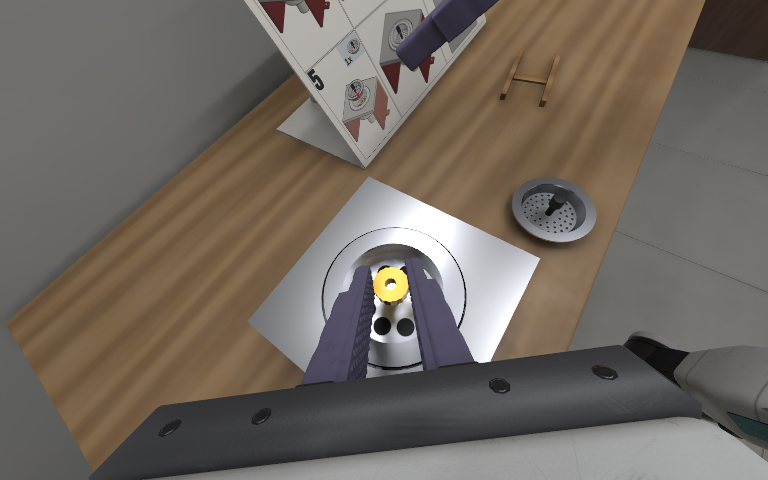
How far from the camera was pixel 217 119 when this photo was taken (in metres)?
0.48

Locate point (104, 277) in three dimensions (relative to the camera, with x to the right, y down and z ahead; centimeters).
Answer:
(-38.9, 5.2, 37.7)

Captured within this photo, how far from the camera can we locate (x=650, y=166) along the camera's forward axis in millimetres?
1317

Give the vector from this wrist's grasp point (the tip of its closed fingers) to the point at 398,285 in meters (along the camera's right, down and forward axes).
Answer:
(0.006, 0.006, -0.006)

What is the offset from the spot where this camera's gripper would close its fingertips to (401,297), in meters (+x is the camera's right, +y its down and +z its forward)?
(0.008, 0.014, -0.011)

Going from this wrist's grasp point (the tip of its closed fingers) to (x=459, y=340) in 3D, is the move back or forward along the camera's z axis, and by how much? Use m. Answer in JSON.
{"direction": "back", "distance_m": 0.107}

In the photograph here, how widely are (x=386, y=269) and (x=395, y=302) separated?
0.03 metres

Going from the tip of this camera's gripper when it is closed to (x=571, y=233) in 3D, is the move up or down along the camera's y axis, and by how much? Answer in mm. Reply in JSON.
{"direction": "up", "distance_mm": 35}

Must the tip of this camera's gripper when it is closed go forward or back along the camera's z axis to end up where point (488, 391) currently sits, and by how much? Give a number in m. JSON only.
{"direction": "back", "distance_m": 0.143}

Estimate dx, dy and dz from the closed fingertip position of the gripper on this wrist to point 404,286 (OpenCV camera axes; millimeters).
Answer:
(11, 6, -7)

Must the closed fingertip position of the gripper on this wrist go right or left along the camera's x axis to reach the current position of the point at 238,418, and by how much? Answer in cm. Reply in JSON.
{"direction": "left", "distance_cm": 4.1}

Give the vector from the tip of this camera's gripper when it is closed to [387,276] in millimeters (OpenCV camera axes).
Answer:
(-2, 0, -2)

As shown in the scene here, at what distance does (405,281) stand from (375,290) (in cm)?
2.3

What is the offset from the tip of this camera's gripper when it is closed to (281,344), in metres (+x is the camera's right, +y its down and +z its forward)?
(-0.083, 0.053, 0.002)

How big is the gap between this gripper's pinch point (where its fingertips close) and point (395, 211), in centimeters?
7.0

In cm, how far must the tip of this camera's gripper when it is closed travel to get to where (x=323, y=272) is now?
6.1

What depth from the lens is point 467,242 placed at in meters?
0.23

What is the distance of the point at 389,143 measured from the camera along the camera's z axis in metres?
0.43

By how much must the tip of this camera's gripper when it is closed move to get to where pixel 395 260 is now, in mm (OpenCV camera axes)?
(7, -8, 52)

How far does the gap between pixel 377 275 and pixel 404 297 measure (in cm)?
2.6
